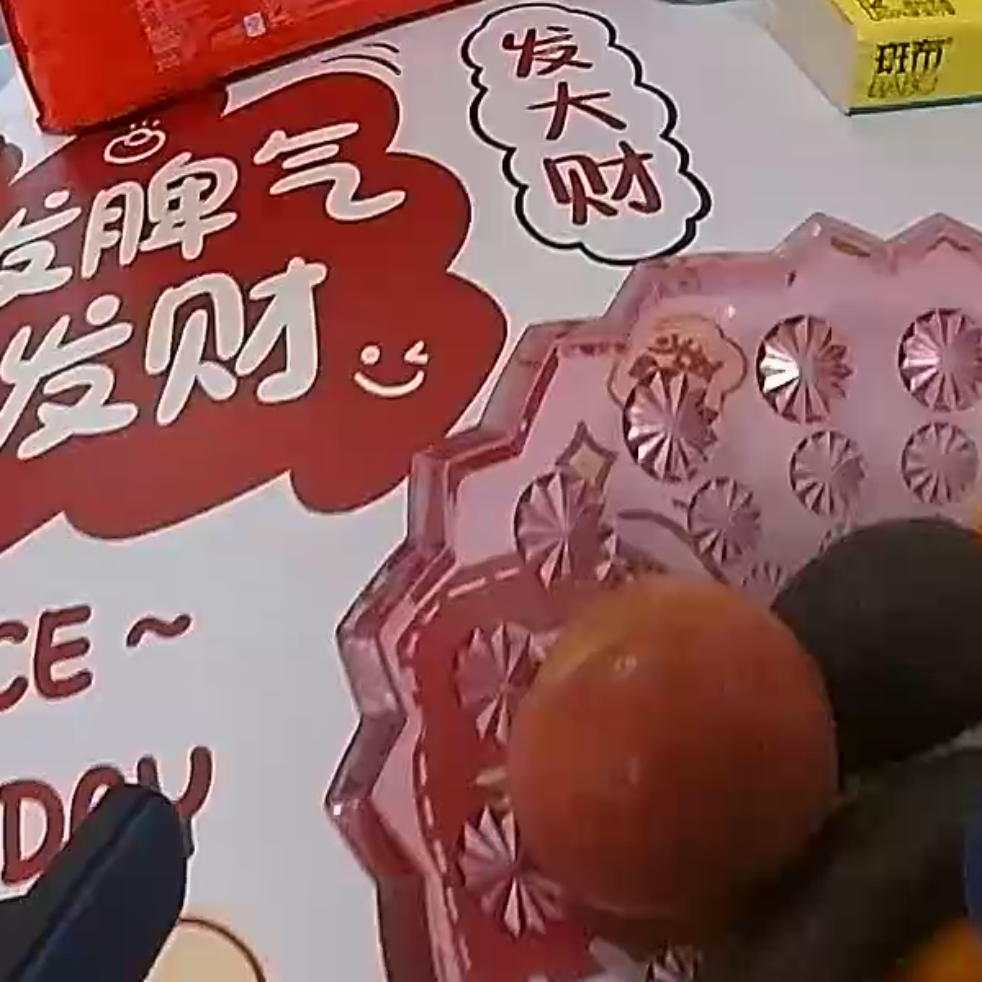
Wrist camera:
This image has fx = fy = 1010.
Input: Judging by depth from the camera, is the pink scalloped plastic tray at x=755, y=405 closer or farther than the red-orange round fruit at x=673, y=729? Answer in JSON.
Output: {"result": "farther"}
Input: Is the red-orange round fruit at x=673, y=729 thinner than 10 cm across? Answer in JSON.
Output: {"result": true}
Input: Does the pink scalloped plastic tray at x=755, y=405 have to move left or right to be centred horizontally in the picture? Answer in JSON.
Output: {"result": "left"}
Input: On screen, must the red-orange round fruit at x=673, y=729 move down or up to reach the pink scalloped plastic tray at x=755, y=405? Answer in JSON.
Output: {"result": "up"}
